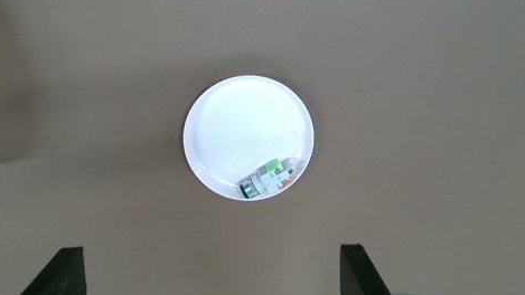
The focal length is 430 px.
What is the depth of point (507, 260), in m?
0.676
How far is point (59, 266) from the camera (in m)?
0.134
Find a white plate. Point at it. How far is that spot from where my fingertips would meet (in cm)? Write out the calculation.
Where the fingertips would meet: pixel (212, 254), depth ≈ 16.4 cm
White plate: pixel (246, 122), depth ≈ 62.2 cm
Forward = object depth - fingertip depth = 62.2 - 16.4 = 45.8 cm
Right of the fingertips ≈ 1.9 cm
Down from the fingertips ≈ -2.3 cm
Total distance = √(forward² + right² + down²) = √(45.8² + 1.9² + (-2.3)²) = 45.9 cm
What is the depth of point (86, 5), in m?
0.590
